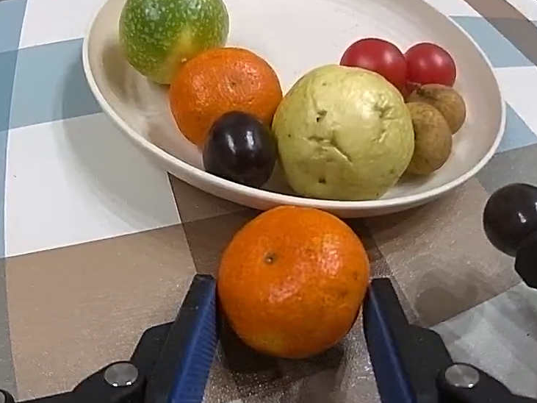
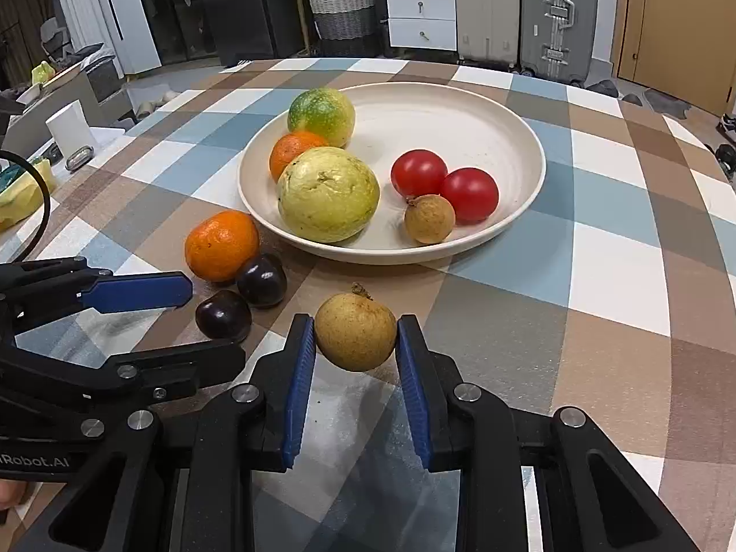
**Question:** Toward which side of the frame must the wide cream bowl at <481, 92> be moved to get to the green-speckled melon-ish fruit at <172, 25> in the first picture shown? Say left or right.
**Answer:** left

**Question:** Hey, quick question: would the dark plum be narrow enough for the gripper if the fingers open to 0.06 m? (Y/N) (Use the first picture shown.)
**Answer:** Y

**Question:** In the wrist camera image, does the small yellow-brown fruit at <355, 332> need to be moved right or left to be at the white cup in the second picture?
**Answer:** left

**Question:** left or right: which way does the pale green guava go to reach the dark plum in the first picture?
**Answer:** left

